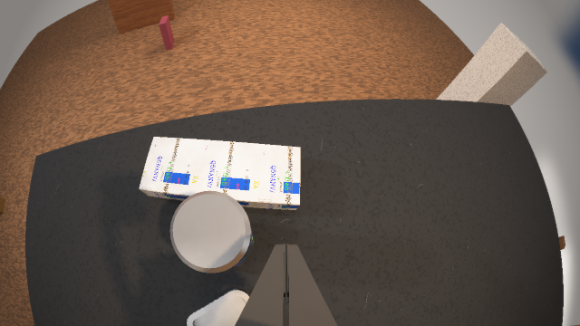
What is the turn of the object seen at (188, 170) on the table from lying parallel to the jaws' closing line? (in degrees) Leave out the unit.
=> 1
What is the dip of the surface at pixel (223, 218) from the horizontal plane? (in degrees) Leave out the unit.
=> 0
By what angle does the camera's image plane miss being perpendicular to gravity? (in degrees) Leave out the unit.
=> 26
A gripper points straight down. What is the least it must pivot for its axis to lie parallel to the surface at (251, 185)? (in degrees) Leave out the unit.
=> 90
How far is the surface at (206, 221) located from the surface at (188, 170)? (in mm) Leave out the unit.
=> 129
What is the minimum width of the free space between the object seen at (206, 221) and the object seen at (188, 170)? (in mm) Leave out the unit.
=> 16
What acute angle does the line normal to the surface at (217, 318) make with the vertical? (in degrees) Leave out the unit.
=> 0
